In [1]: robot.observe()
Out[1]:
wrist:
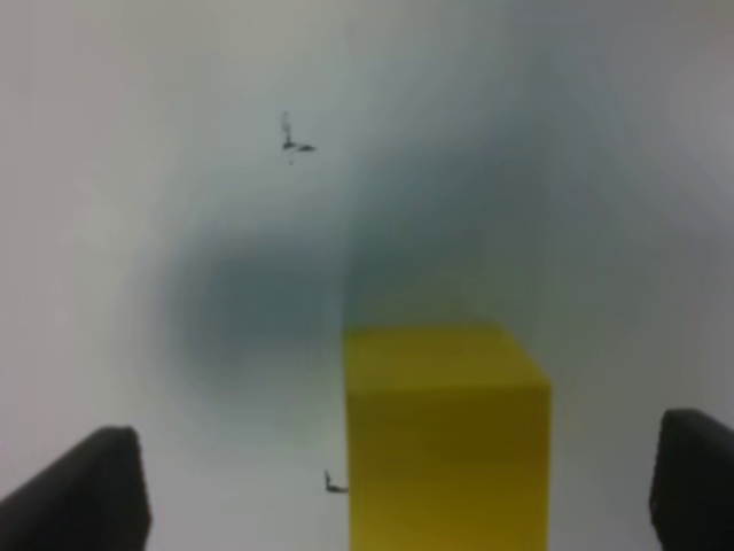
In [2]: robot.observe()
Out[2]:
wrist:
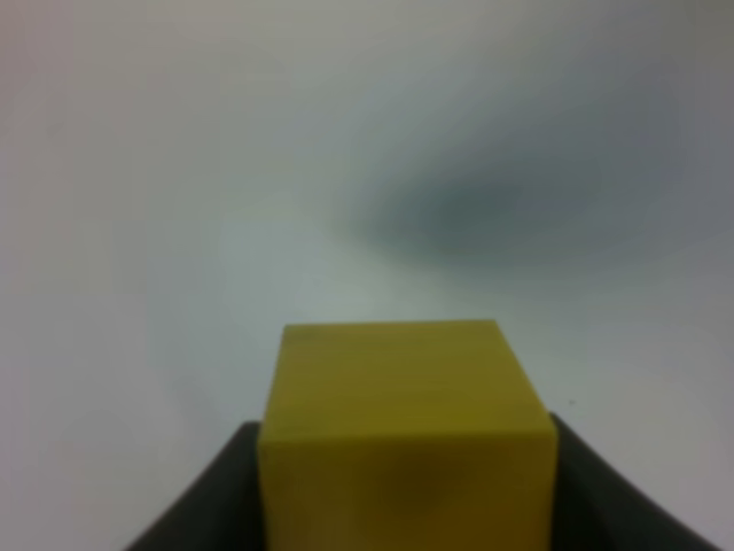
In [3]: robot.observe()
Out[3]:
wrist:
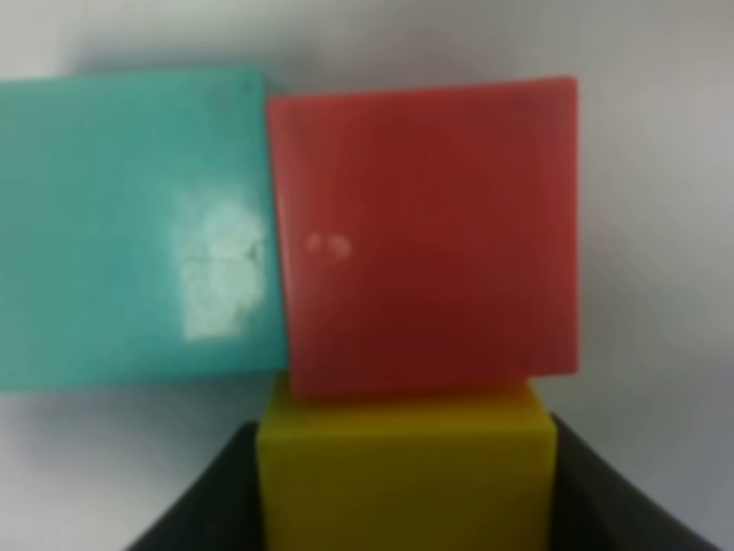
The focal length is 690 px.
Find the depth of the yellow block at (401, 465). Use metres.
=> ~0.098 m
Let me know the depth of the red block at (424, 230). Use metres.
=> ~0.091 m
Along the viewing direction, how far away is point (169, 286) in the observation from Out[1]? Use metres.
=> ~0.166 m
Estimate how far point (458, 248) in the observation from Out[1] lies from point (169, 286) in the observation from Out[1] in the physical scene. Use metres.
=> ~0.070 m
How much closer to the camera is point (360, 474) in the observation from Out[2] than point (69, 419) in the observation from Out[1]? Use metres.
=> 0.073 m
